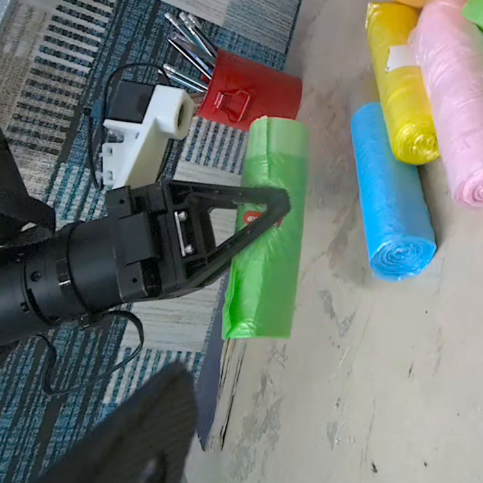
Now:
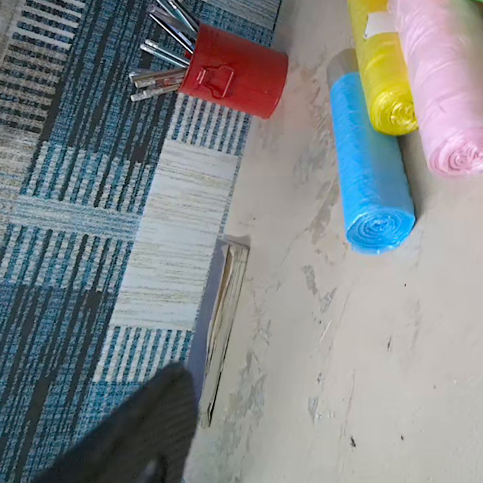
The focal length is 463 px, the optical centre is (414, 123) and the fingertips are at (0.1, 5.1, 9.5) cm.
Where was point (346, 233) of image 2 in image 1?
[369, 260]
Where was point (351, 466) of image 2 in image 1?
out of view
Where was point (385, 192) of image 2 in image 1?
[407, 222]
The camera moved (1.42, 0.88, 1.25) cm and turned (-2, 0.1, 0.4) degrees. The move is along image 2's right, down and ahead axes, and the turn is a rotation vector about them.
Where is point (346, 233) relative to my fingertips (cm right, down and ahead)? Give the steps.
Match in image 1: (369, 260)
Lens distortion: small
With the camera's turn undone = (369, 260) rotated by (2, -0.1, -0.4) degrees = (370, 243)
Shift in x = 370 - 346 = 24 px
Pixels from centre = 370 - 414 = -44 px
Depth = (focal length * move right - pixels from centre * move ahead) / shift = (463 * 1.42 - (-44) * 1.25) / 24 = (657.46 - (-55)) / 24 = 712.46 / 24 = 29.7 cm
Right of the camera ~ -4.4 cm
Down from the camera ~ 6.6 cm
From the fingertips = (right, down, depth) - fingertips = (-4.4, 6.6, 29.7) - (0.1, 5.1, 9.5) = (-4.5, 1.5, 20.2) cm
Would the fingertips close on that exact spot? no
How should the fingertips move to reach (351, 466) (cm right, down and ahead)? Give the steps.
Match in image 1: out of view, so can't triangulate
Depth ~ 29.8 cm
Right of the camera ~ -4.1 cm
Down from the camera ~ 20.6 cm
From the fingertips = (right, down, depth) - fingertips = (-4.1, 20.6, 29.8) - (0.1, 5.1, 9.5) = (-4.2, 15.5, 20.3) cm
Would the fingertips close on that exact spot? no
